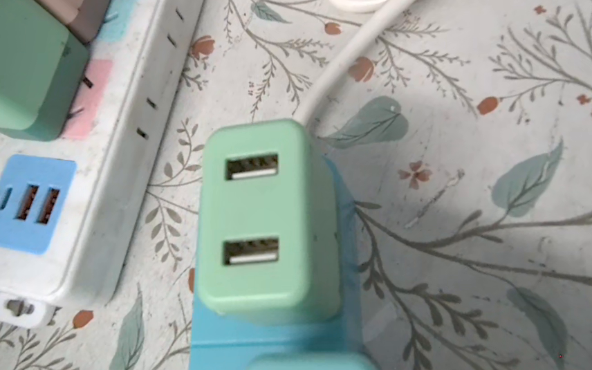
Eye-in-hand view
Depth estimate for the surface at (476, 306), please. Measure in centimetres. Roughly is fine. 16 centimetres.
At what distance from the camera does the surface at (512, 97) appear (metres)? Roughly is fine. About 0.17 metres.
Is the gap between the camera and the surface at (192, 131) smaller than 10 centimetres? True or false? False.
